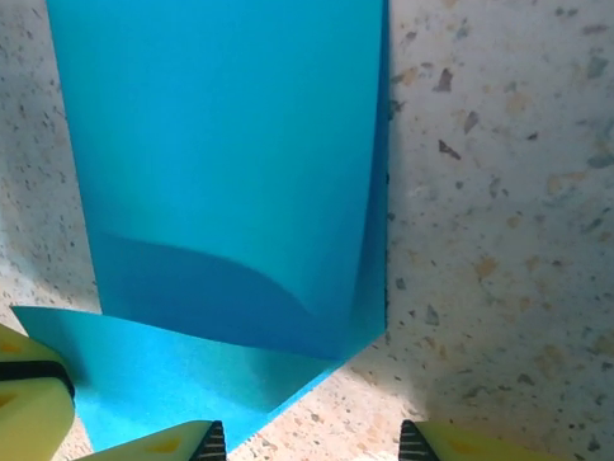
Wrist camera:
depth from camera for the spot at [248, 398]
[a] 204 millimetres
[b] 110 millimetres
b
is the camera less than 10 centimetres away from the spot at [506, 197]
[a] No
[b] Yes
b
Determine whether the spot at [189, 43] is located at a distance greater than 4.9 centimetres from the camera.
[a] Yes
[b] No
a
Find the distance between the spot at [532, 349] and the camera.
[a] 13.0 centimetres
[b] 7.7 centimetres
b
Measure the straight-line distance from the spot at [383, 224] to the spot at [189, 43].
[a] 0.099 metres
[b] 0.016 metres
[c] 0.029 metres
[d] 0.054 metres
d
